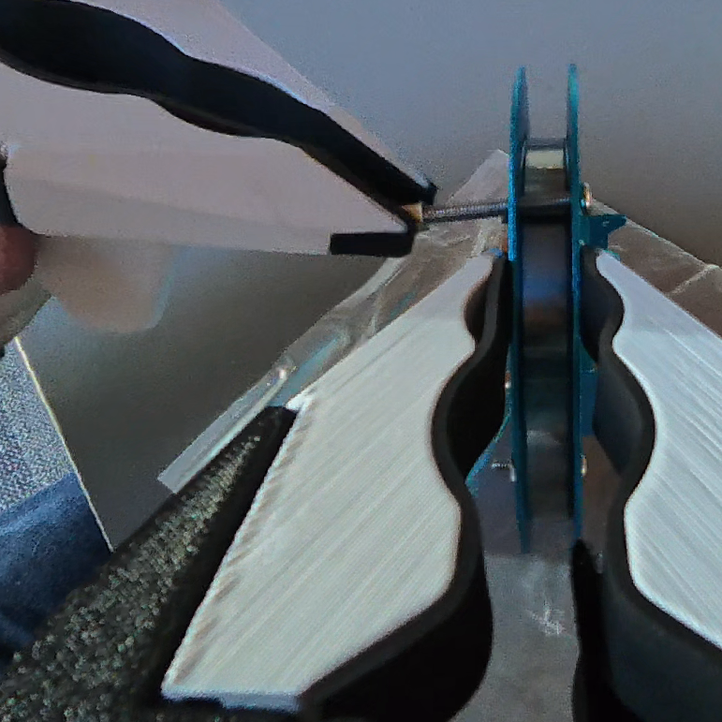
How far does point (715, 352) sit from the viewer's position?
9.5cm

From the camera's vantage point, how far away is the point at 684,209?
0.880 feet

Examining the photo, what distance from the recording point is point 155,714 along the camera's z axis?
0.227 ft

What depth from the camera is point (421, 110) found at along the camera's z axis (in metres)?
0.32

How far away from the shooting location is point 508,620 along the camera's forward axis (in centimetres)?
21.2

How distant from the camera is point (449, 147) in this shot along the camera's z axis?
0.31m

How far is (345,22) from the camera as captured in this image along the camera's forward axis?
360mm
